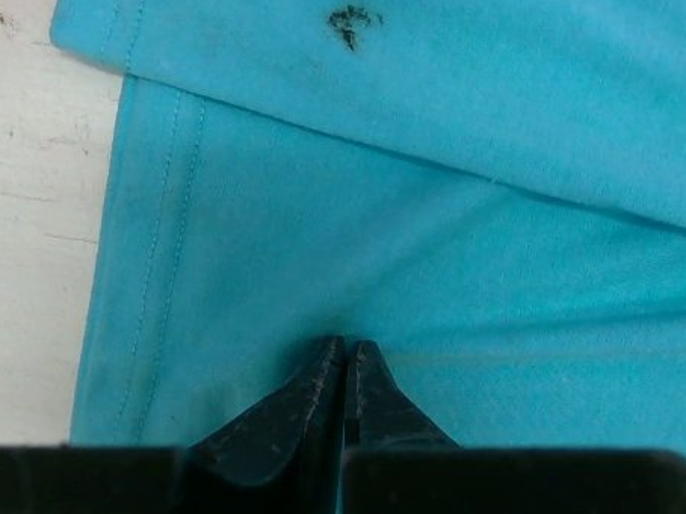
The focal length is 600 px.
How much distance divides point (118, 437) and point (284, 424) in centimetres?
8.7

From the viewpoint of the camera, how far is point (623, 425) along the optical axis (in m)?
0.144

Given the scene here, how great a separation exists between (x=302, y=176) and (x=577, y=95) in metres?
0.068

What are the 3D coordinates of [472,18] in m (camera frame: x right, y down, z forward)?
(0.030, -0.055, 0.139)

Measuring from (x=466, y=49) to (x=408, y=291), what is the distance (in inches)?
2.32

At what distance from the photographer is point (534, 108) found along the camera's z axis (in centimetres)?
13.9

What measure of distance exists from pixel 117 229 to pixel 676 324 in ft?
0.465

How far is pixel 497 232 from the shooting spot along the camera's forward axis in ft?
0.474

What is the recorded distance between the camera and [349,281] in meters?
0.148

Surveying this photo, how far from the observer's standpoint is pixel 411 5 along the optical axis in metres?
0.140

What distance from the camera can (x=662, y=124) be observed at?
0.137 m

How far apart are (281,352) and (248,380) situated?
0.011 m

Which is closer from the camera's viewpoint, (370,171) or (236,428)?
(236,428)

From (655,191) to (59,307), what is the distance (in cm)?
15.2

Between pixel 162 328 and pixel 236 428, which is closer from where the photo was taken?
pixel 236 428

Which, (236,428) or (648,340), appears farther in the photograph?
(648,340)

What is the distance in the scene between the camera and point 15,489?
0.033m

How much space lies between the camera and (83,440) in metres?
0.158

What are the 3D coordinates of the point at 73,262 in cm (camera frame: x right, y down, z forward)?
(-7.0, 0.2, 15.8)

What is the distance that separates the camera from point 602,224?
142mm

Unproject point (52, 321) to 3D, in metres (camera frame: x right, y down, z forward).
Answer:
(-0.077, 0.017, 0.159)
